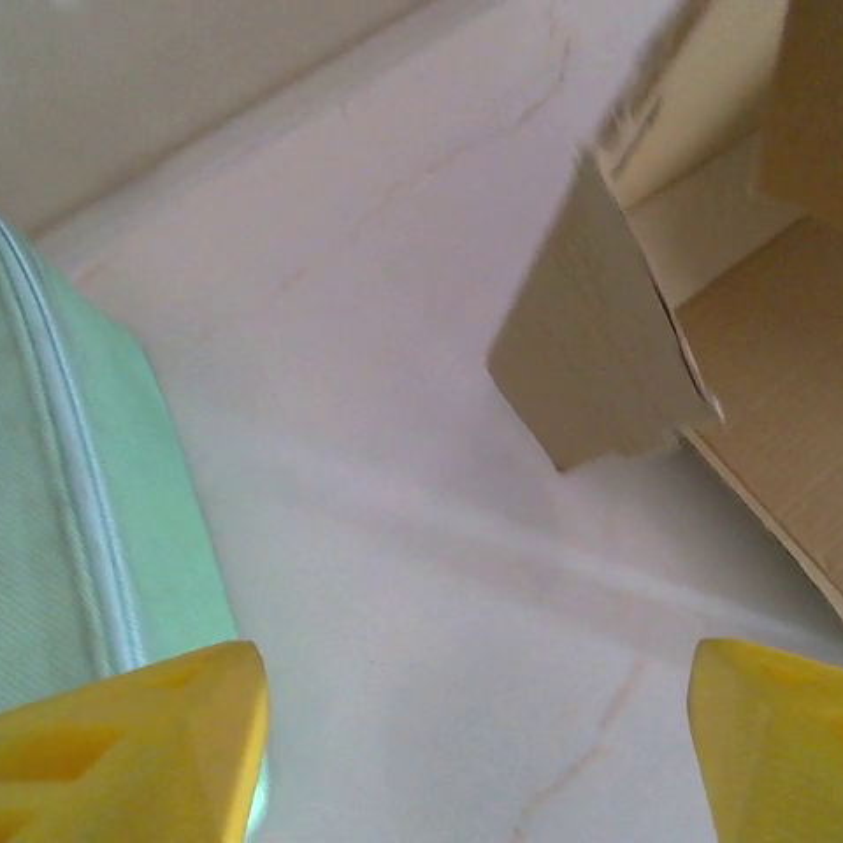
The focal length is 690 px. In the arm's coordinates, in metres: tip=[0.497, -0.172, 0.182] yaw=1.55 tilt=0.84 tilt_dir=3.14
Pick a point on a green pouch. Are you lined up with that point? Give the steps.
Green pouch: pixel (9, 510)
Where the gripper would land if it went straight down: (486, 694)
Gap right in the image ≈ -0.120 m
Gap up in the image ≈ 0.043 m
Image right, in the arm's axes = (cos(yaw), sin(yaw)) = (cos(1.55), sin(1.55)) = (0.021, 1.000)
Image up, in the arm's axes = (-sin(yaw), cos(yaw)) = (-1.000, 0.021)
Move = gap right · image right + gap up · image up = -0.120 · (0.021, 1.000) + 0.043 · (-1.000, 0.021) = (-0.046, -0.119) m
New position = tip + move = (0.497, -0.172) + (-0.046, -0.119) = (0.451, -0.291) m
Distance to move = √((-0.046)² + (-0.119)²) = 0.128 m
Lined up (within 0.02 m)? 0.128 ≥ 0.02, so no
